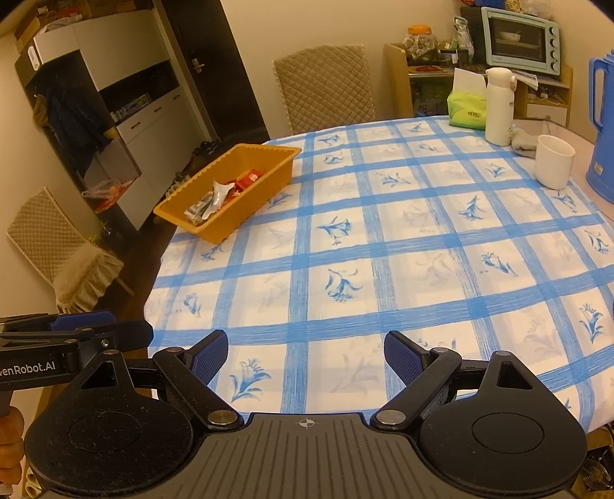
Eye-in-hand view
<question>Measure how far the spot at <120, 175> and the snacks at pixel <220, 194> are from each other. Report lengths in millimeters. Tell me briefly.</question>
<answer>Around 2083 millimetres, point to point.</answer>
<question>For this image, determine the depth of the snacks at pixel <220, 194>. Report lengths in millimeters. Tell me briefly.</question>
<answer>Roughly 575 millimetres from the viewpoint.</answer>
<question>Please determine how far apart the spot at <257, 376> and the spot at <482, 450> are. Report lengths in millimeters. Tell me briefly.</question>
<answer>approx 307 millimetres</answer>
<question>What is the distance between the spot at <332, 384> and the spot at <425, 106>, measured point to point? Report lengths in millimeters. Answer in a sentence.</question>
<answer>My estimate is 1505 millimetres.</answer>
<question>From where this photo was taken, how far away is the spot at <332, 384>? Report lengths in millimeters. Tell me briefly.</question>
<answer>290 millimetres or so.</answer>
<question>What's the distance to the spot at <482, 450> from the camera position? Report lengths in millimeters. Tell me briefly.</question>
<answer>41 millimetres, roughly.</answer>
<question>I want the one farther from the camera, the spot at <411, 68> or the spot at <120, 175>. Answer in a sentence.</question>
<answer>The farther one is the spot at <120, 175>.</answer>
